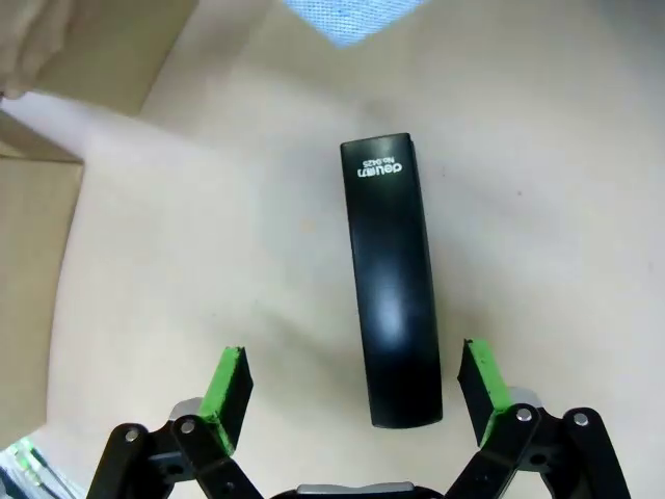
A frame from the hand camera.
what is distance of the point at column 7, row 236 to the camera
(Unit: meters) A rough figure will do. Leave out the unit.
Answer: 0.16
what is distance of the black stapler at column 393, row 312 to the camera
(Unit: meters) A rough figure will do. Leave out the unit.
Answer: 0.13
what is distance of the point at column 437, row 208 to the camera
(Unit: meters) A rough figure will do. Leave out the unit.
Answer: 0.17
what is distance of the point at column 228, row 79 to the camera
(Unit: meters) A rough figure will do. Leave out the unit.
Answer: 0.18
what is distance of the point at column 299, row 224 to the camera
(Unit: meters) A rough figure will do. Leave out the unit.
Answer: 0.18
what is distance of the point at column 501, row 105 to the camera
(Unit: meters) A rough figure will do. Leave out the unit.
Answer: 0.16
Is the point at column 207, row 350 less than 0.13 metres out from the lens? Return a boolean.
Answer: False
